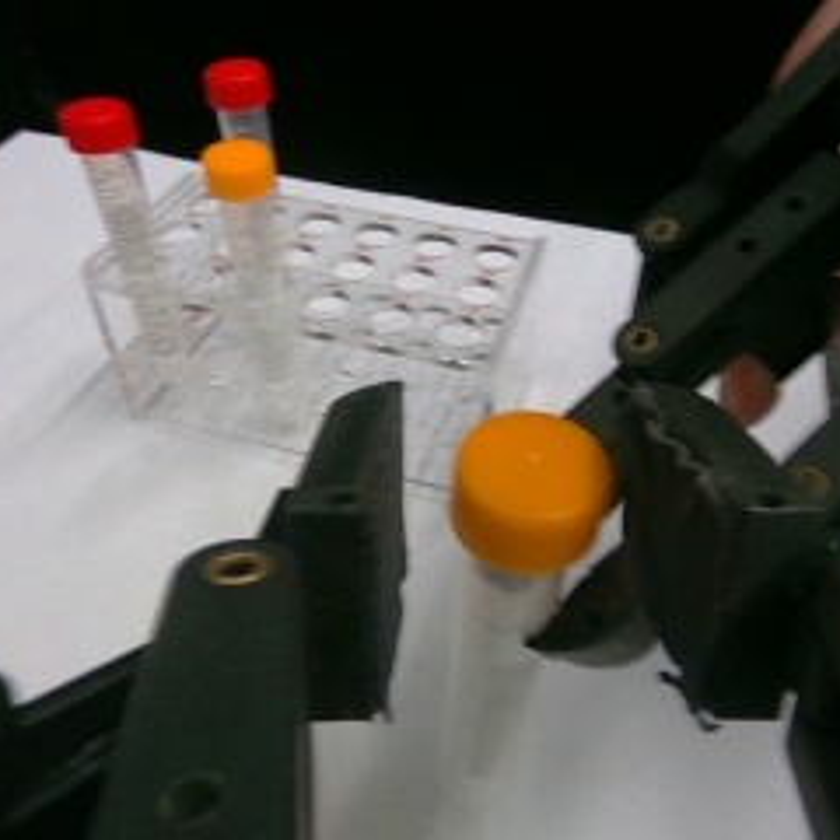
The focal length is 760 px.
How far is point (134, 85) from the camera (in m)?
1.170
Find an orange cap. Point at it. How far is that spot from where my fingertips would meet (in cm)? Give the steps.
Where the fingertips would meet: pixel (512, 471), depth ≈ 11.4 cm
Orange cap: pixel (533, 470), depth ≈ 10.0 cm
Forward = object depth − fingertip depth = 10.0 − 11.4 = -1.4 cm
Right of the fingertips ≈ 0.2 cm
Down from the fingertips ≈ -0.1 cm
Distance = √(forward² + right² + down²) = √((-1.4)² + 0.2² + (-0.1)²) = 1.4 cm
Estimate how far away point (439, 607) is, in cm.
26.1
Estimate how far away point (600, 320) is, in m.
0.377
